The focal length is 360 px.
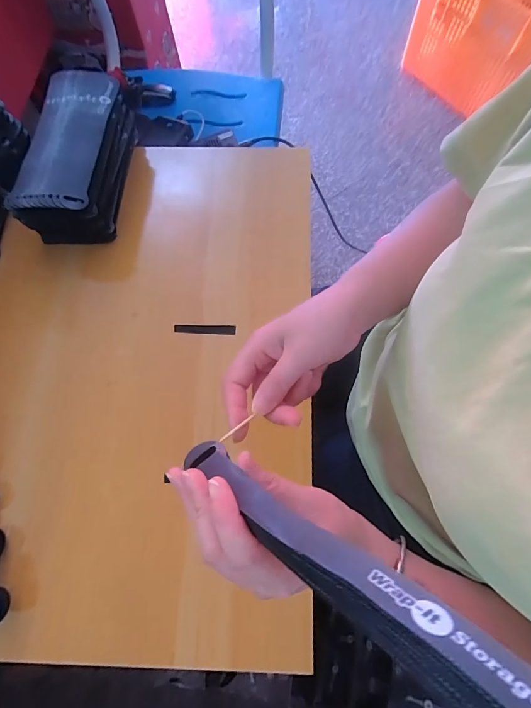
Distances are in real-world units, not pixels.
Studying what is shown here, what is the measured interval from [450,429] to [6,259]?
554 mm

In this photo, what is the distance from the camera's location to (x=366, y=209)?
3.579 ft

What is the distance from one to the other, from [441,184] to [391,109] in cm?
43.7

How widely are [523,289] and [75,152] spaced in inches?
18.08

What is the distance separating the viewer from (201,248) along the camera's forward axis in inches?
19.08

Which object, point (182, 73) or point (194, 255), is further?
point (182, 73)

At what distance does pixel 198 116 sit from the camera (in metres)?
0.66

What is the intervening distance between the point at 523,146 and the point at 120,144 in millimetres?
484

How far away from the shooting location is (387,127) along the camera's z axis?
4.383 feet

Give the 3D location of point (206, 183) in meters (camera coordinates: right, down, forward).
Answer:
(-0.077, -0.223, 0.462)

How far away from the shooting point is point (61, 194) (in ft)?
1.29

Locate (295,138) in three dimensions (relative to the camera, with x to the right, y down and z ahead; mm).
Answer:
(104, -744, 1213)

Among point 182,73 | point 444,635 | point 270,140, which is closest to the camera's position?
point 444,635

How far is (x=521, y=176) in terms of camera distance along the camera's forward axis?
0.20 meters

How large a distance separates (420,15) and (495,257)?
196.2 cm

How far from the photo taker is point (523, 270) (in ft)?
0.63

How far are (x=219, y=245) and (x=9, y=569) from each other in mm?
429

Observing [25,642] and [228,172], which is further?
[228,172]

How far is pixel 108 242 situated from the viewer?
46.6cm

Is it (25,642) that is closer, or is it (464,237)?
(464,237)

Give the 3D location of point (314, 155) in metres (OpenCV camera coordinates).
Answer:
(0.163, -0.660, 1.168)

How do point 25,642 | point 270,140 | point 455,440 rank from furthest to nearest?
point 270,140 → point 25,642 → point 455,440

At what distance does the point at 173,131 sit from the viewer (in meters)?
0.63
